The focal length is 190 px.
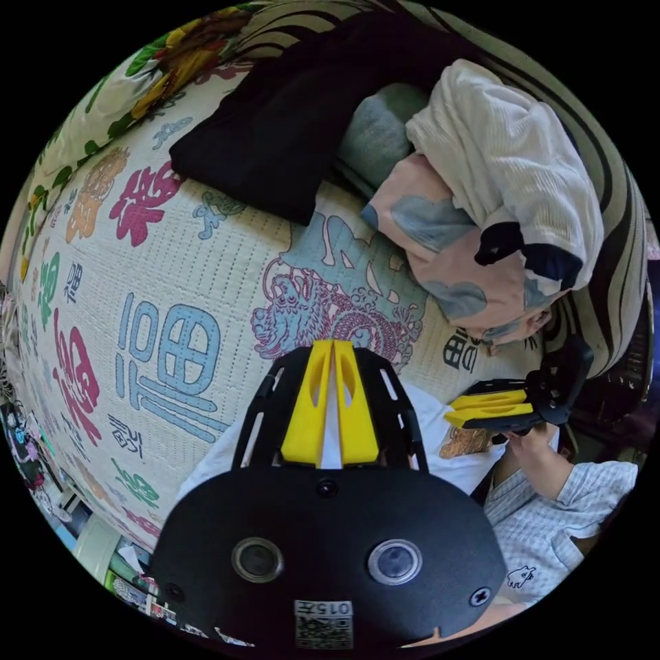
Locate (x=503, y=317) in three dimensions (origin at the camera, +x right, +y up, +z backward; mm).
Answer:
(243, 30, -214)

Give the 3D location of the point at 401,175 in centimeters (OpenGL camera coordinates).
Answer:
(6.9, 16.8, -15.1)

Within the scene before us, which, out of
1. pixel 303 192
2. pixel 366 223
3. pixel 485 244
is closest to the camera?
pixel 485 244

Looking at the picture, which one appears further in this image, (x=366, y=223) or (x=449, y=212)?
(x=366, y=223)

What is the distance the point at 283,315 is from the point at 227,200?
0.583ft

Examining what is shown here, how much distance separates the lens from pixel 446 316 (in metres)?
0.259

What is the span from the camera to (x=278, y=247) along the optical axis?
0.214 meters

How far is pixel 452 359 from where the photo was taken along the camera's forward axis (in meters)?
0.280

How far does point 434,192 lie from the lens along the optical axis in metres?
0.146

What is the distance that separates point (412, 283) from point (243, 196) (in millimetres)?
247

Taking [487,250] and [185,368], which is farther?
[185,368]

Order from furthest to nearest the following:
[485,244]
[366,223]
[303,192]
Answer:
1. [366,223]
2. [303,192]
3. [485,244]

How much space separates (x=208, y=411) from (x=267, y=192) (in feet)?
0.909

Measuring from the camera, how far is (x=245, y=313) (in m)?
0.214

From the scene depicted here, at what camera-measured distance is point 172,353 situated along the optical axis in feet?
0.647

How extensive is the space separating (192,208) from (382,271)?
10.87 inches

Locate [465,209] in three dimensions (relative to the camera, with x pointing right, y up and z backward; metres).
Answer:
(0.121, 0.119, -0.131)

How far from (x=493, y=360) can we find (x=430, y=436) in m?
0.196

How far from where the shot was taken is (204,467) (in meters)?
0.199

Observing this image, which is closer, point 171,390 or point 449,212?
point 449,212

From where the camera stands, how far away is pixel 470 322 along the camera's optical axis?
245mm

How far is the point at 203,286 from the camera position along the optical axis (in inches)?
7.87

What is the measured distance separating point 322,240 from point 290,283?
0.068 metres
